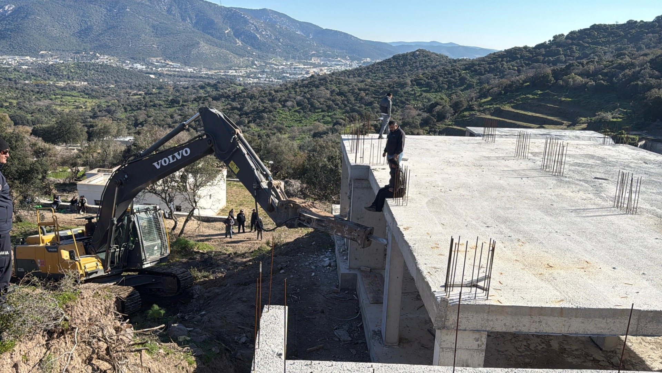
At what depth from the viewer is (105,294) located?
7.77 meters

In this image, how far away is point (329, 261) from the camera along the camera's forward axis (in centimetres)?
1449

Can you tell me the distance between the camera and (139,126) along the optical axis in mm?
57875

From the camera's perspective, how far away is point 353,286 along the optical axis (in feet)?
41.3

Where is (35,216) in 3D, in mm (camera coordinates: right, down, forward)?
(-14234, 1420, 23688)

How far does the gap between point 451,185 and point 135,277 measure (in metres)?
8.13

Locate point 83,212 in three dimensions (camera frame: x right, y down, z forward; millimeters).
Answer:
(-13103, 1398, 26062)

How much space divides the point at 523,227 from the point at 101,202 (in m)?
9.23

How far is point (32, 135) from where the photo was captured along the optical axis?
46.2 metres

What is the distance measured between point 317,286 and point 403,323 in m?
3.71

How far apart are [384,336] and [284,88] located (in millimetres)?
67029

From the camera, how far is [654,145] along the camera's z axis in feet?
78.8

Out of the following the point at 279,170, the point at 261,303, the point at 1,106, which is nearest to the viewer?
the point at 261,303

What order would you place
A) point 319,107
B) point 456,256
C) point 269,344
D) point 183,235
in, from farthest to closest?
point 319,107
point 183,235
point 456,256
point 269,344

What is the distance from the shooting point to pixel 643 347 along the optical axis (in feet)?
28.5

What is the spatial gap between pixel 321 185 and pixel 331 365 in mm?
25296

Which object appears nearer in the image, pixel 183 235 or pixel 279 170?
pixel 183 235

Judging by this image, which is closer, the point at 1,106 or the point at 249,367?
the point at 249,367

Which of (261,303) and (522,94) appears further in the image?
(522,94)

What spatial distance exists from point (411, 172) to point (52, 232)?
8981 mm

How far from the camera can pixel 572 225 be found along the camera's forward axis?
8172mm

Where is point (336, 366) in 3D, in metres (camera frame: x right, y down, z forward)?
(0.05, 1.68, 4.59)

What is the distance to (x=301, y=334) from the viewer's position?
10375 mm
